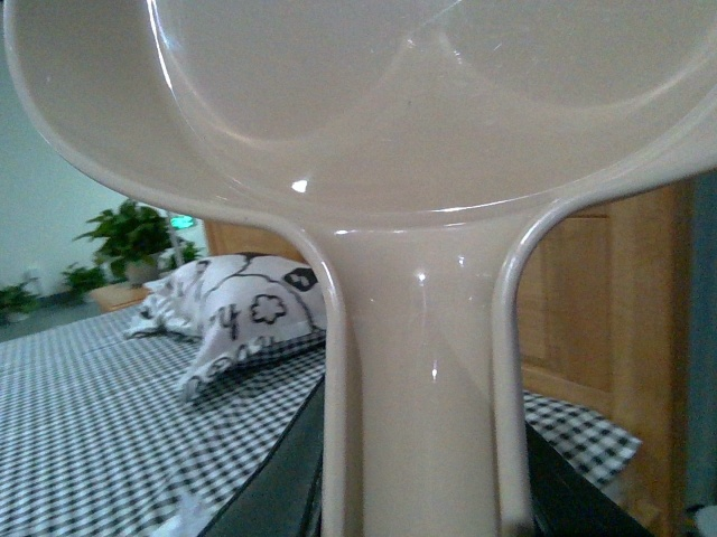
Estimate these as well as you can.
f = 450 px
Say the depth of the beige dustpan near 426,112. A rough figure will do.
~0.14m
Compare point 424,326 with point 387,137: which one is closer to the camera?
point 424,326
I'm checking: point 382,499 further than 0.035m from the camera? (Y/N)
Y
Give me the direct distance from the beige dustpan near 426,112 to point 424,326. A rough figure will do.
~0.09m
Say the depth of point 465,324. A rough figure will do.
~0.08m
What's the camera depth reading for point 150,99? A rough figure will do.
~0.16m
